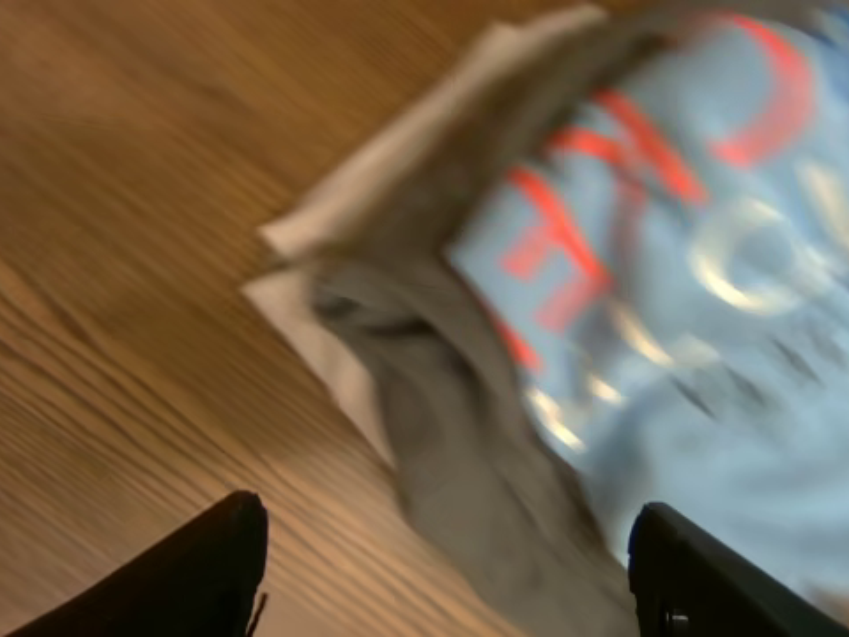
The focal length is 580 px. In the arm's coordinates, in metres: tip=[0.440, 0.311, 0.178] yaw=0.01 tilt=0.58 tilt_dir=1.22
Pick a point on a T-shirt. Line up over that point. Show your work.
T-shirt: at (734, 301)
Where the gripper would land: (366, 423)
Gap right in the image ≈ 0.114 m
Gap up in the image ≈ 0.049 m
Image right, in the arm's axes = (cos(yaw), sin(yaw)) = (cos(0.01), sin(0.01)) = (1.000, 0.010)
Image up, in the arm's axes = (-sin(yaw), cos(yaw)) = (-0.010, 1.000)
Move = gap right × image right + gap up × image up = 0.114 × (1.000, 0.010) + 0.049 × (-0.010, 1.000) = (0.114, 0.050) m
Goal = tip + move = (0.440, 0.311) + (0.114, 0.050) = (0.554, 0.361) m
Length of the move = √(0.114² + 0.050²) = 0.124 m
Lined up to begin with (within 0.02 m)? 0.124 ≥ 0.02, so no
